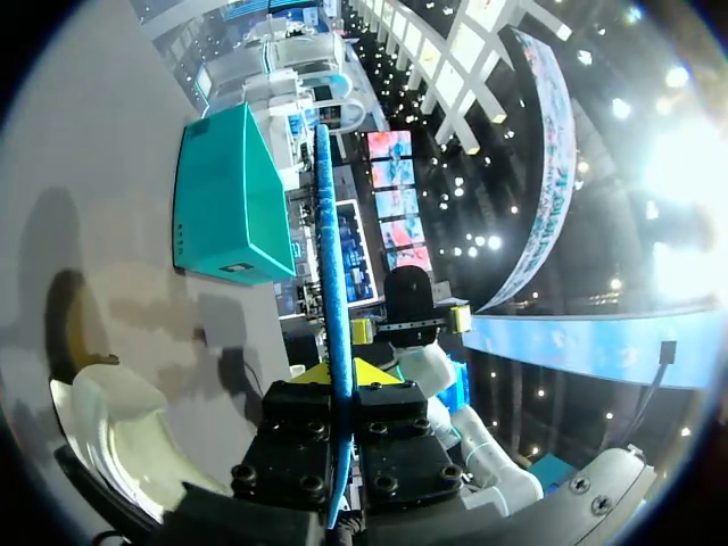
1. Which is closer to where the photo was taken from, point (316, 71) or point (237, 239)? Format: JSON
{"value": "point (237, 239)"}
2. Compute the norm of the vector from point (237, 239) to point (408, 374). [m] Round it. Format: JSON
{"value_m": 0.4}
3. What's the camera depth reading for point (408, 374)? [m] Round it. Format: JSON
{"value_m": 0.4}
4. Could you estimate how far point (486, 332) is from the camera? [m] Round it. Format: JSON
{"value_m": 5.1}
